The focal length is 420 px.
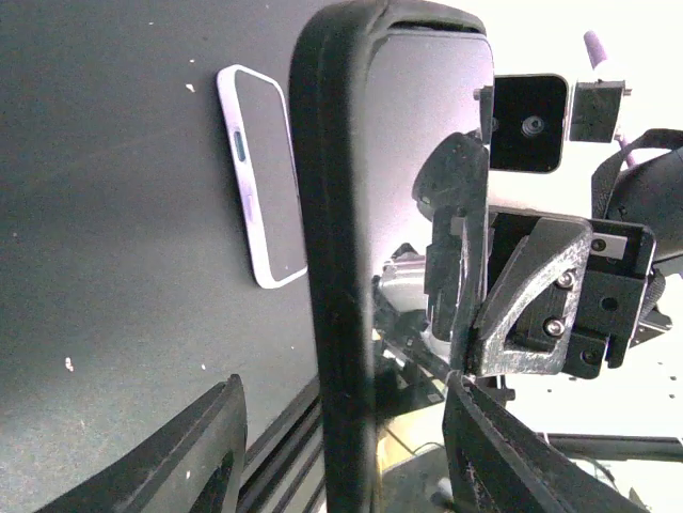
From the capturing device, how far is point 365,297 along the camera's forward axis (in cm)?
7.8

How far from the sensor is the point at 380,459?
90 mm

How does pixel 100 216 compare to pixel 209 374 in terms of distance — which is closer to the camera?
pixel 100 216

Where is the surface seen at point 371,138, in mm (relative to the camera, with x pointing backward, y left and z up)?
(-72, -5, 21)

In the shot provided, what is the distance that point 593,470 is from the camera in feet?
2.38

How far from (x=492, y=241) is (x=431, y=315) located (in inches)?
3.73

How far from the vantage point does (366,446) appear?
0.279 ft

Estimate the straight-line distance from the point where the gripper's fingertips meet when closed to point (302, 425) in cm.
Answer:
26.5

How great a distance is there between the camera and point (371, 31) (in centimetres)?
6.7

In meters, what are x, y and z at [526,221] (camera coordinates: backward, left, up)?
(-0.179, -0.079, 0.016)

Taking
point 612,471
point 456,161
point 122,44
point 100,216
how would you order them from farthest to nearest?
point 612,471
point 122,44
point 100,216
point 456,161

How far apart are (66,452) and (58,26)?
0.555 ft

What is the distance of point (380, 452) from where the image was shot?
0.293 feet

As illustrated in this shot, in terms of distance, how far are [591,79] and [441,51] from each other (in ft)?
0.34

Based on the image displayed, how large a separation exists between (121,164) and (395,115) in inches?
6.39

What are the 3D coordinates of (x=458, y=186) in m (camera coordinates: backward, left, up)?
(-0.108, -0.030, 0.019)

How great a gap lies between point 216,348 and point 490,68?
0.20m

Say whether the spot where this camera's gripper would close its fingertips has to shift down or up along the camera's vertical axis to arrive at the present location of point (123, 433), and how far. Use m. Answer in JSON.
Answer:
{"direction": "down", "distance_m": 0.042}

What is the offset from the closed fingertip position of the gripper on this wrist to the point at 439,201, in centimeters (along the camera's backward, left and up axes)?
(-0.4, -2.2, 4.7)

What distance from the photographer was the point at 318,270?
0.08 metres

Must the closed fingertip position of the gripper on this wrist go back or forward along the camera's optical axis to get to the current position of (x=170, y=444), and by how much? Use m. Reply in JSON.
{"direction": "back", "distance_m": 0.032}

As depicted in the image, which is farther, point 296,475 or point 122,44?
point 296,475

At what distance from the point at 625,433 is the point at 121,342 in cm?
78.9

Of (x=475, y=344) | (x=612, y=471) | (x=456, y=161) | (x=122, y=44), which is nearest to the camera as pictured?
(x=456, y=161)

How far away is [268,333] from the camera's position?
0.30 meters

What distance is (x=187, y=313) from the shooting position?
22.5 cm

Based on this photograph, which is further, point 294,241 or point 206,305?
point 294,241
